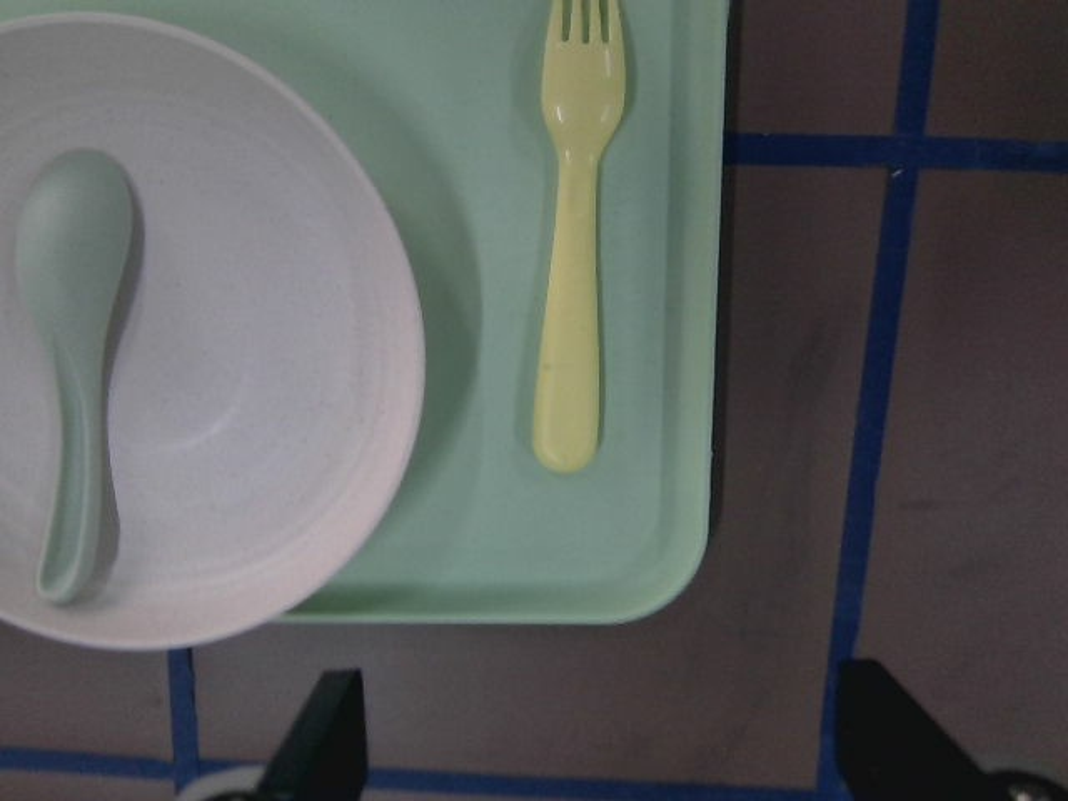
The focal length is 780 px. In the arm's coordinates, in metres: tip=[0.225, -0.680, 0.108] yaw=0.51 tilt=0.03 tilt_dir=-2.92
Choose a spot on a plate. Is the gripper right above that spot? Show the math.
Plate: pixel (264, 396)
Where the gripper would land: (584, 538)
Error right in the picture ~ -0.109 m
Error up in the picture ~ 0.052 m
Picture right, in the arm's axes = (cos(yaw), sin(yaw)) = (cos(0.51), sin(0.51)) = (0.873, 0.488)
Picture up, in the arm's axes = (-sin(yaw), cos(yaw)) = (-0.488, 0.873)
Move = error right * picture right + error up * picture up = -0.109 * (0.873, 0.488) + 0.052 * (-0.488, 0.873) = (-0.121, -0.008) m
Target = tip + move = (0.225, -0.680) + (-0.121, -0.008) = (0.104, -0.688) m
Length of the move = sqrt((-0.121)**2 + (-0.008)**2) = 0.121 m
Lined up (within 0.02 m)? 0.121 >= 0.02, so no
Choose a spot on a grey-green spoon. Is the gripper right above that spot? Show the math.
Grey-green spoon: pixel (75, 224)
Where the gripper would land: (584, 538)
Error right in the picture ~ -0.160 m
Error up in the picture ~ 0.109 m
Picture right, in the arm's axes = (cos(yaw), sin(yaw)) = (cos(0.51), sin(0.51)) = (0.873, 0.488)
Picture up, in the arm's axes = (-sin(yaw), cos(yaw)) = (-0.488, 0.873)
Move = error right * picture right + error up * picture up = -0.160 * (0.873, 0.488) + 0.109 * (-0.488, 0.873) = (-0.193, 0.017) m
Target = tip + move = (0.225, -0.680) + (-0.193, 0.017) = (0.032, -0.663) m
Length of the move = sqrt((-0.193)**2 + 0.017**2) = 0.194 m
Lined up (within 0.02 m)? 0.194 >= 0.02, so no
